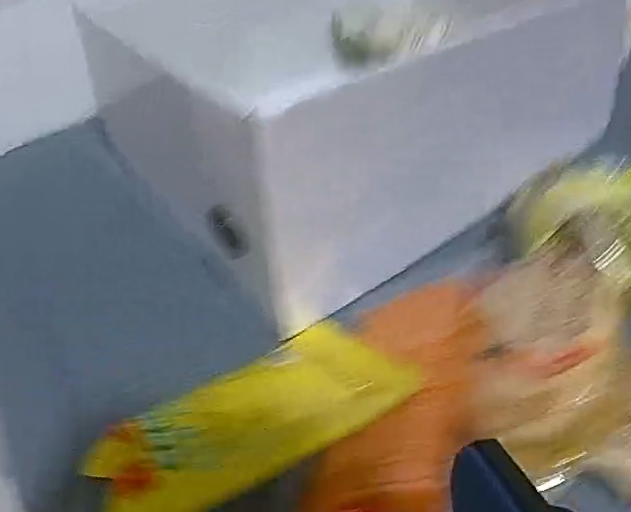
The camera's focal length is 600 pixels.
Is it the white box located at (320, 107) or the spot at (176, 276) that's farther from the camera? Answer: spot at (176, 276)
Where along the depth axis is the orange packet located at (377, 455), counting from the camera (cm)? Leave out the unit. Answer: 19.5
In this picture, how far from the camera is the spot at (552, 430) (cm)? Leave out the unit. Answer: 18.0
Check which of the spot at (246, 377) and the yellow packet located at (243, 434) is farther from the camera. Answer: spot at (246, 377)
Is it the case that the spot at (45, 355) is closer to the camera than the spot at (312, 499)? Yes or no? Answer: No
